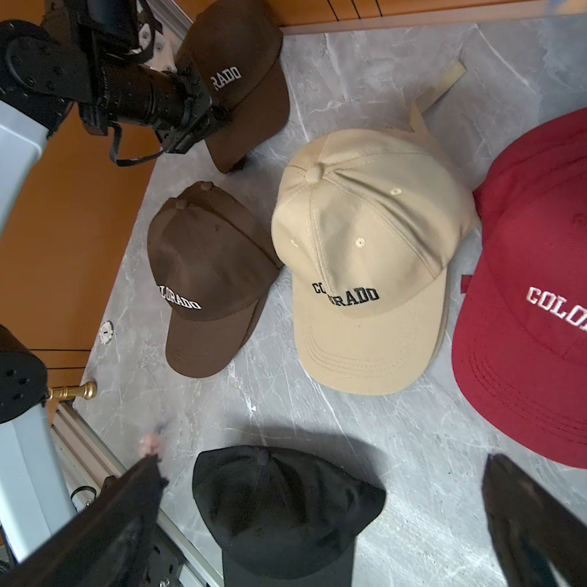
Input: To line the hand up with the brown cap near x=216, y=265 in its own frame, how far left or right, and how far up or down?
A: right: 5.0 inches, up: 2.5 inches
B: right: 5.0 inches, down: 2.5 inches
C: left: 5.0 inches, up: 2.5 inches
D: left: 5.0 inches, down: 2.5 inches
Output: D
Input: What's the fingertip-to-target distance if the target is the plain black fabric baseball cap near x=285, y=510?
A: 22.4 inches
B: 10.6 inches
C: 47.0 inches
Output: B
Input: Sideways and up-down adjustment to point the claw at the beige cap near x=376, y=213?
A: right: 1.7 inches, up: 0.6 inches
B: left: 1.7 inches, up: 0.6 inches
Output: A
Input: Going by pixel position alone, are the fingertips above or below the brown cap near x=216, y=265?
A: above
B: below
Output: B
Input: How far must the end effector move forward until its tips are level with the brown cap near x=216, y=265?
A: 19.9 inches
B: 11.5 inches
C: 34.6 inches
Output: B
